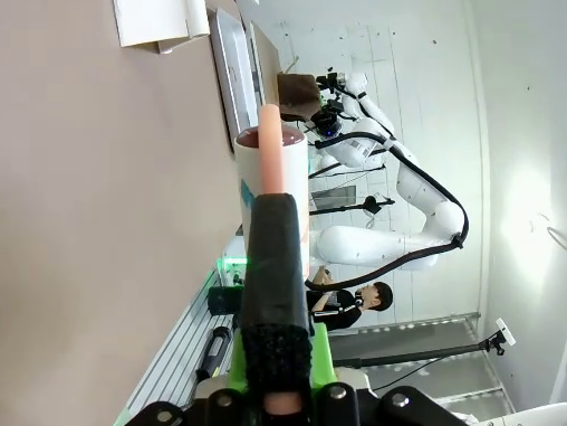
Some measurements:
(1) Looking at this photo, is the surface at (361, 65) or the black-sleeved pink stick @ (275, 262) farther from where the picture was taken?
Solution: the surface at (361, 65)
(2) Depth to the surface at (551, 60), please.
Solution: ~2.41 m
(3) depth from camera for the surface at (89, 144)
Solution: ~0.35 m
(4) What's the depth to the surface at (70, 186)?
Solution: ~0.32 m
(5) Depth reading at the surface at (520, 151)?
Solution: ~3.21 m
